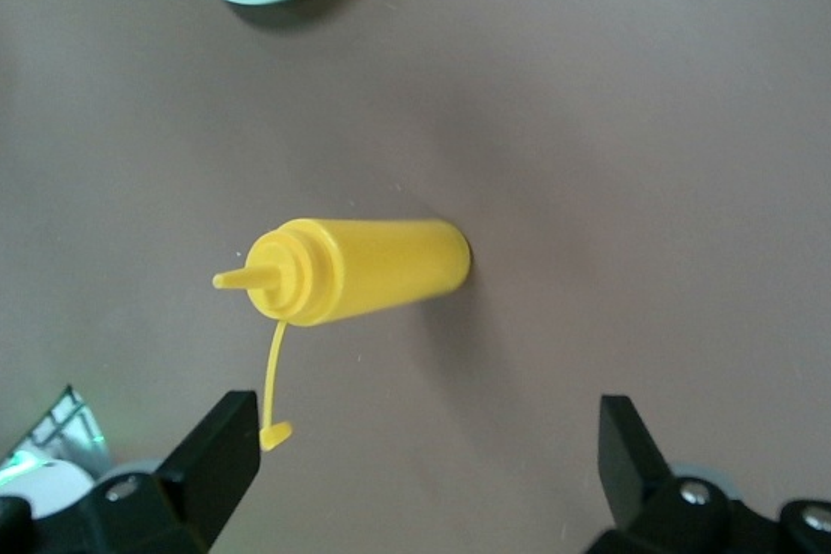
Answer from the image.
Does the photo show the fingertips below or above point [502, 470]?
Above
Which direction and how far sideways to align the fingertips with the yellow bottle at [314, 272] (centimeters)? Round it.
Left by 5cm
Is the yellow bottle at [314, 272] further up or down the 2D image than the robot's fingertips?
Up
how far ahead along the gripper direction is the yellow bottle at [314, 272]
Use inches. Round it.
Roughly 3in
